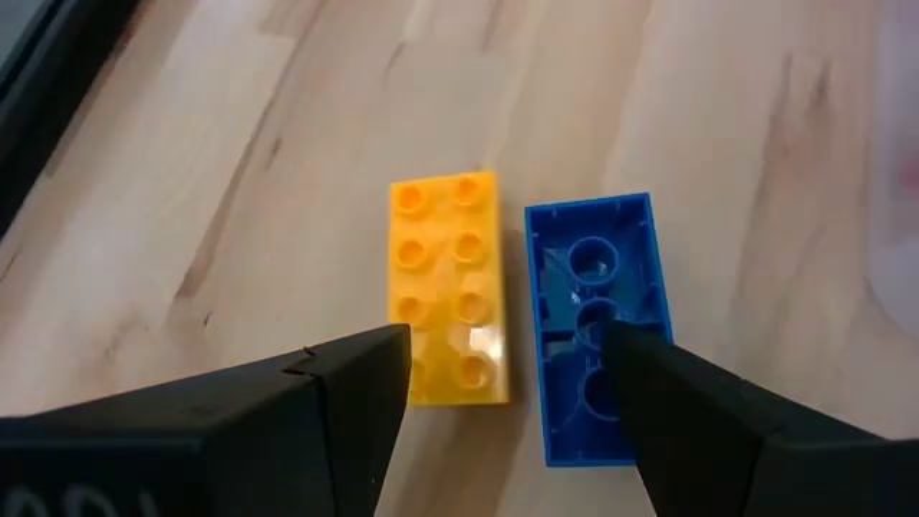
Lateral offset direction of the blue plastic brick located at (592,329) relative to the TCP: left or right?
right
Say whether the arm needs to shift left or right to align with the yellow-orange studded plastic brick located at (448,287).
left
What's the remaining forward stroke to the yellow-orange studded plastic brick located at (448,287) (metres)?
0.018
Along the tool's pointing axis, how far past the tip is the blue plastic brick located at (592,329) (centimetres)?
0.5
